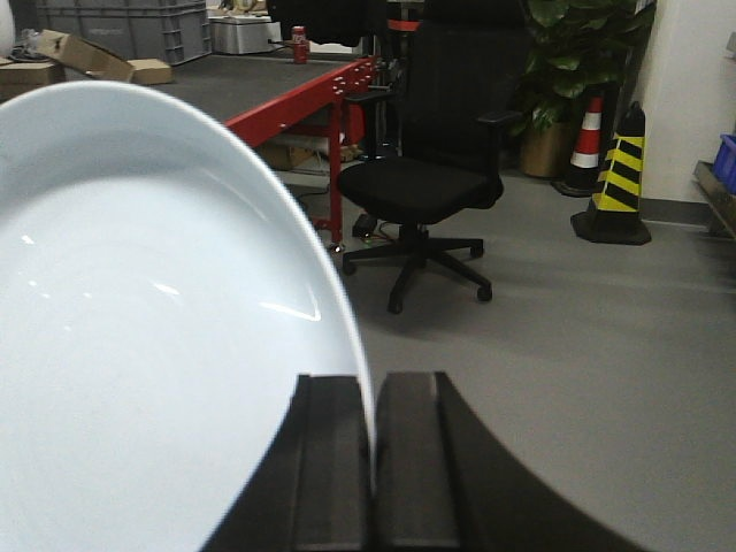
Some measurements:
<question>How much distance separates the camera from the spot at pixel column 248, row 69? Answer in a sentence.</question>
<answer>The depth of the spot at pixel column 248, row 69 is 223 cm.</answer>
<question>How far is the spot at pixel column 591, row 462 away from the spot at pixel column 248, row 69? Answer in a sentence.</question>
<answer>The distance from the spot at pixel column 591, row 462 to the spot at pixel column 248, row 69 is 180 cm.</answer>
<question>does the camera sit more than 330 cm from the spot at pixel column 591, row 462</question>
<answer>No</answer>
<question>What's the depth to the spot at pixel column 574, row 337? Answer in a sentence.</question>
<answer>The spot at pixel column 574, row 337 appears at a camera distance of 195 cm.</answer>
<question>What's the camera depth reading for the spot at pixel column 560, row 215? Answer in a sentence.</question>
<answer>Along the camera's viewing axis, the spot at pixel column 560, row 215 is 285 cm out.</answer>
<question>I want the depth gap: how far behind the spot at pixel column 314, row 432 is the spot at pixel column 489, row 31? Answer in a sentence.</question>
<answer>Seen from the camera, the spot at pixel column 489, row 31 lies further off than the spot at pixel column 314, row 432 by about 192 cm.</answer>
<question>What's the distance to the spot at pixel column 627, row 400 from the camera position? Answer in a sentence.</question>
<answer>From the viewpoint of this photo, the spot at pixel column 627, row 400 is 168 cm away.</answer>
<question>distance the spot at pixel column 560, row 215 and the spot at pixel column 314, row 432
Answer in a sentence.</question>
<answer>Measured point to point, the spot at pixel column 560, row 215 and the spot at pixel column 314, row 432 are 294 cm apart.</answer>
